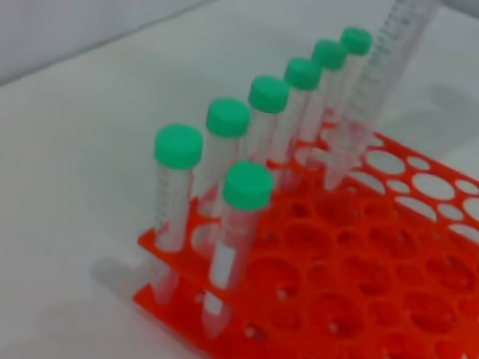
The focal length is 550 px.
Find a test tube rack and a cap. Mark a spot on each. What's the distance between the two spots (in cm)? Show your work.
Test tube rack: at (367, 301), depth: about 27.1 cm
Cap: at (178, 141), depth: about 23.6 cm
Difference across the image: about 11.4 cm
Depth difference = 27.1 - 23.6 = 3.5 cm
Total distance = sqrt(difference across the image^2 + depth difference^2) = sqrt(11.4^2 + 3.5^2) = 11.9 cm
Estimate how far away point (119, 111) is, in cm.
45.0
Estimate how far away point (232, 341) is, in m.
0.295
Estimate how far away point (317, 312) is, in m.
0.280
